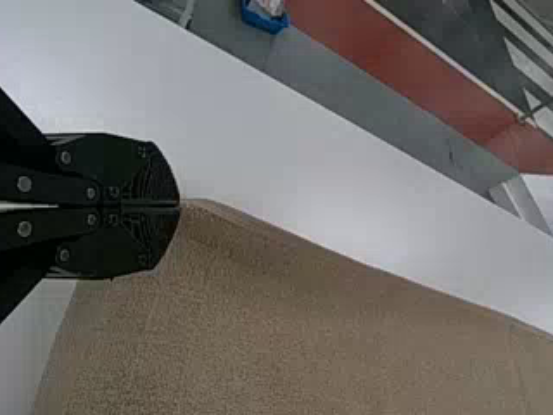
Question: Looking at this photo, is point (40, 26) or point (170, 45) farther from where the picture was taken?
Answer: point (170, 45)

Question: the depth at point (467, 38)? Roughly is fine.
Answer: 3400 millimeters

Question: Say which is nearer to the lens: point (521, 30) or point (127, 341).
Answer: point (127, 341)

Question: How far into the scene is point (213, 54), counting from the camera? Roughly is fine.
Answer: 374 millimeters

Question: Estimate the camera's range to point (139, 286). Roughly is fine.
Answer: 231 millimeters

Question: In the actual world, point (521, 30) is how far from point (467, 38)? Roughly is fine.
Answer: 2033 millimeters

